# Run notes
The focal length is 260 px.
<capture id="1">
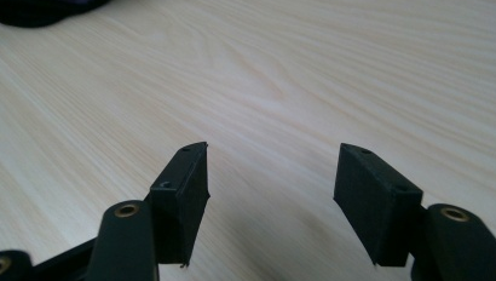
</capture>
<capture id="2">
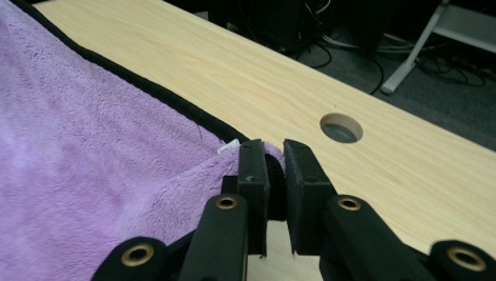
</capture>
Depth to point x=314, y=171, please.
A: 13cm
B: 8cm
B
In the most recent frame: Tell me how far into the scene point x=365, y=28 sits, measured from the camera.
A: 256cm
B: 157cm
B
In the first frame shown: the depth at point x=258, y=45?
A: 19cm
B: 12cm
A
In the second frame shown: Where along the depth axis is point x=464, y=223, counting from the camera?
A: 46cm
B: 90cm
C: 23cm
C
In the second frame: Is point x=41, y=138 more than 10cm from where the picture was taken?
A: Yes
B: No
A
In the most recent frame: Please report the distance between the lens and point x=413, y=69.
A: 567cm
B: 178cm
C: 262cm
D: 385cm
B
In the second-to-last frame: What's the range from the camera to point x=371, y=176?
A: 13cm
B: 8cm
B
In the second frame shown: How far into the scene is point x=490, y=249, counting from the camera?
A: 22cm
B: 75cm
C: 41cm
A
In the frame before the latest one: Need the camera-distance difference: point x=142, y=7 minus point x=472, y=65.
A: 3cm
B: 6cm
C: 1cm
B
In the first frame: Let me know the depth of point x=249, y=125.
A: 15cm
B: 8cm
A
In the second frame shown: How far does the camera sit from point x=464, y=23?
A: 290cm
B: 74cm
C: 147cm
C
